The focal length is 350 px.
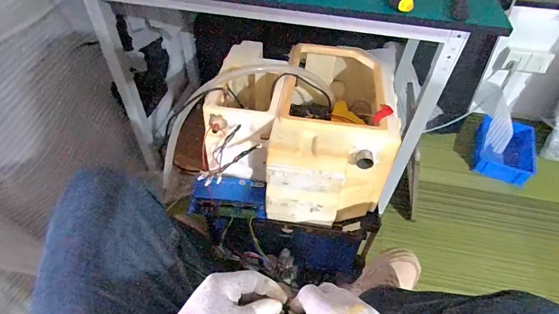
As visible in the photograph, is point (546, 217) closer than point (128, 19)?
No

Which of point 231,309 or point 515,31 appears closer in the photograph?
point 231,309

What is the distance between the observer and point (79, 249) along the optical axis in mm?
394

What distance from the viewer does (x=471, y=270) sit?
1.127m

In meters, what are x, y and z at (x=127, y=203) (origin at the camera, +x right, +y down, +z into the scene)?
(-0.191, 0.059, 0.437)

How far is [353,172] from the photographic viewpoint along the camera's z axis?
663 millimetres

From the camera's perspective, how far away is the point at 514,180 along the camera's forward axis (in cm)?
134.1

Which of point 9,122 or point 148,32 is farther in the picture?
point 148,32

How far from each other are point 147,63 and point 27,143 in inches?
23.52

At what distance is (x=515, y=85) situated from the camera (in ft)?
4.895

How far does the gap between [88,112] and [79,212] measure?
668mm

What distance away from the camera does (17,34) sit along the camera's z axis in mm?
767

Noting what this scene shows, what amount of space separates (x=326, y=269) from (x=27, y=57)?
848 mm

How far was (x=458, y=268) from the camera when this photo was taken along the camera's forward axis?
45.30 inches

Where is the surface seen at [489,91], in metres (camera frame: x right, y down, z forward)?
(0.853, -0.264, 1.408)

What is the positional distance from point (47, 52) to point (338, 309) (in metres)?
0.884

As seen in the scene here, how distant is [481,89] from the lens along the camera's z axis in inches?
56.63

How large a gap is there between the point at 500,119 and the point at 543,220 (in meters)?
0.408

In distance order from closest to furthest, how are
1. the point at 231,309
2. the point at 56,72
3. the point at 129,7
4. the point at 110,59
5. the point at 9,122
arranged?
the point at 231,309 → the point at 9,122 → the point at 56,72 → the point at 110,59 → the point at 129,7

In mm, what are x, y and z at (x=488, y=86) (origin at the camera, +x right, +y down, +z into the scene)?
(848, -286, 1408)

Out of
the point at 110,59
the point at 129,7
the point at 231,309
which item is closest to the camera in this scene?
the point at 231,309

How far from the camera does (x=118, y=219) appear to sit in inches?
16.51

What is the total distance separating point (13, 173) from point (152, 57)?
0.671 meters
